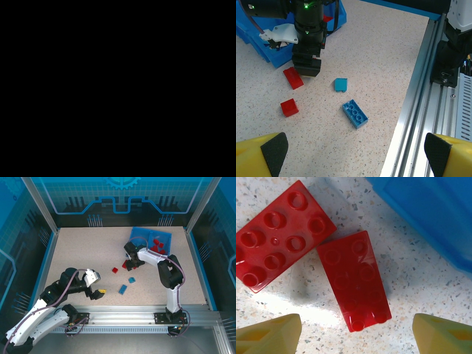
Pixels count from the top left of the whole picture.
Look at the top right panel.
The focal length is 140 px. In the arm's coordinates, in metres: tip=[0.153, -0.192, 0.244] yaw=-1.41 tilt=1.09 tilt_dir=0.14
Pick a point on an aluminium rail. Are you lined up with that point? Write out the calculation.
Aluminium rail: at (428, 111)
Where the gripper would land if it went straight down: (352, 173)
Gap right in the image ~ 0.189 m
Gap up in the image ~ 0.141 m
Image right, in the arm's axes = (cos(yaw), sin(yaw)) = (cos(-1.41), sin(-1.41)) = (0.160, -0.987)
Image up, in the arm's axes = (-sin(yaw), cos(yaw)) = (0.987, 0.160)
Move = gap right * image right + gap up * image up = 0.189 * (0.160, -0.987) + 0.141 * (0.987, 0.160) = (0.169, -0.164) m
Goal = tip + move = (0.153, -0.192) + (0.169, -0.164) = (0.322, -0.356) m
Length of the move = sqrt(0.169**2 + (-0.164)**2) = 0.235 m
Lined up (within 0.02 m)? 0.235 >= 0.02, so no
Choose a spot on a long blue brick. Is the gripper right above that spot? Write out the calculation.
Long blue brick: at (355, 114)
Where the gripper would land if it went straight down: (352, 173)
Gap right in the image ~ 0.002 m
Gap up in the image ~ 0.124 m
Image right, in the arm's axes = (cos(yaw), sin(yaw)) = (cos(-1.41), sin(-1.41)) = (0.160, -0.987)
Image up, in the arm's axes = (-sin(yaw), cos(yaw)) = (0.987, 0.160)
Move = gap right * image right + gap up * image up = 0.002 * (0.160, -0.987) + 0.124 * (0.987, 0.160) = (0.123, 0.018) m
Goal = tip + move = (0.153, -0.192) + (0.123, 0.018) = (0.276, -0.174) m
Length of the move = sqrt(0.123**2 + 0.018**2) = 0.124 m
Lined up (within 0.02 m)? 0.124 >= 0.02, so no
